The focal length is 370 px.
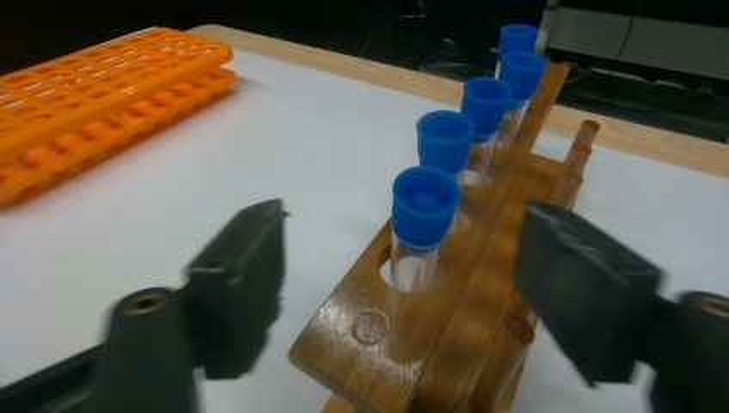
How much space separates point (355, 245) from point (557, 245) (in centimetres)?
17.3

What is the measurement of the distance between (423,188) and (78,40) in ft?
4.281

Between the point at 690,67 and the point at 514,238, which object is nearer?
the point at 514,238

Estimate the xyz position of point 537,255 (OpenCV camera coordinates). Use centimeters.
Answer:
(4.0, 1.1, 8.4)

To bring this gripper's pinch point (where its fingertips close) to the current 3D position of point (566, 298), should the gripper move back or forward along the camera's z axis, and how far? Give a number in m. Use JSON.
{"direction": "back", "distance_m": 0.037}

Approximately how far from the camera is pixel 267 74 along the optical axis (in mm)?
435

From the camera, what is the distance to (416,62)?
74.08 inches

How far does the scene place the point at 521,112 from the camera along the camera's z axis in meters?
0.157

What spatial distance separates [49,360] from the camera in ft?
0.628

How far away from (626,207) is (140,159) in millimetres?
385

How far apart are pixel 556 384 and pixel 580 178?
9.9cm

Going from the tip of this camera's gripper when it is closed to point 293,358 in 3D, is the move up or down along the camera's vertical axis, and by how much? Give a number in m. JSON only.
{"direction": "down", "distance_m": 0.034}

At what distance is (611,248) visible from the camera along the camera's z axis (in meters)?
0.071

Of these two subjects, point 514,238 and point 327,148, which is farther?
point 327,148

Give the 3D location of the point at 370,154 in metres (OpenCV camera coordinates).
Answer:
(0.006, -0.045, 0.317)

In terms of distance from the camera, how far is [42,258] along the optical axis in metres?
0.240

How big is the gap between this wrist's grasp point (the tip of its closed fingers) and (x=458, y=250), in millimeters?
29

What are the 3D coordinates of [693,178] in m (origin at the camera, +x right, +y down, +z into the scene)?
(0.255, -0.022, 0.285)

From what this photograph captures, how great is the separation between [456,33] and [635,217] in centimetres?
183.6

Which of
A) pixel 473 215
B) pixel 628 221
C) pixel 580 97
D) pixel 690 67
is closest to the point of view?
pixel 473 215

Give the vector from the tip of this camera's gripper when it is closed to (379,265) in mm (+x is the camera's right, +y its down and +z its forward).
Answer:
(-4, 11, 13)

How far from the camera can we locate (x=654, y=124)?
4.824 feet

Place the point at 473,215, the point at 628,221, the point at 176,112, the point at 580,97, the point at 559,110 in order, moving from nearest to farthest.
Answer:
the point at 473,215 < the point at 628,221 < the point at 176,112 < the point at 559,110 < the point at 580,97

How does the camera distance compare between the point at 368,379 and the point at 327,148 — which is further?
the point at 327,148

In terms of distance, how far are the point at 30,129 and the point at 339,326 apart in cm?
29.5

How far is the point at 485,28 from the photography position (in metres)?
1.525

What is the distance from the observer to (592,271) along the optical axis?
6.9cm
